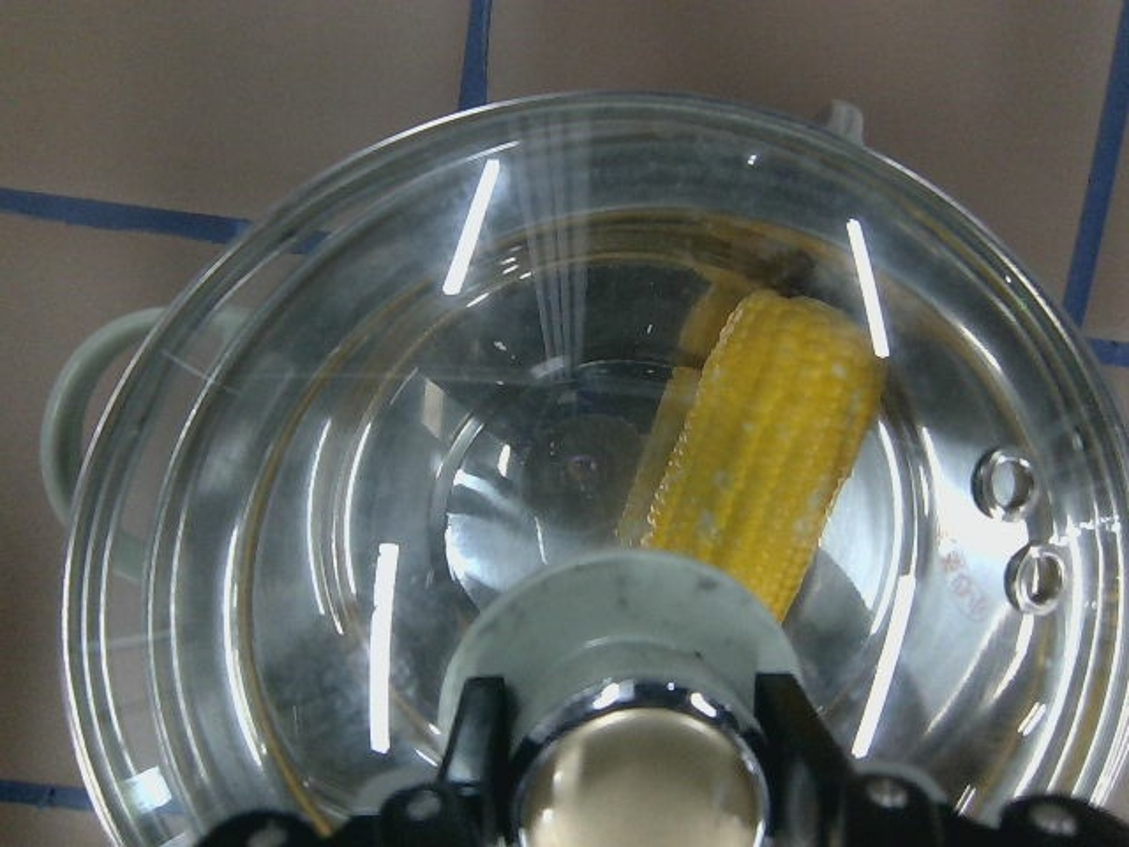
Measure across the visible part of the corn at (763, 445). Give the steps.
Physical size ≈ 4.8 cm
Edge pixels: (689, 412), (843, 481)
Apparent size = √((843 − 689)² + (481 − 412)²) = 169 px
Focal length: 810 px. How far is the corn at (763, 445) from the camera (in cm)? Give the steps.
Distance from the camera = focal length × physical size ÷ apparent size = 810 × 4.8 ÷ 169 = 23.0 cm
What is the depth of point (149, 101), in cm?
29.8
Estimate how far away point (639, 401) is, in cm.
26.9
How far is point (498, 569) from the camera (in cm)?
27.7
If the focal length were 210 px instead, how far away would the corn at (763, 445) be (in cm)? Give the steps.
Distance from the camera = focal length × physical size ÷ apparent size = 210 × 4.8 ÷ 169 = 6.0 cm
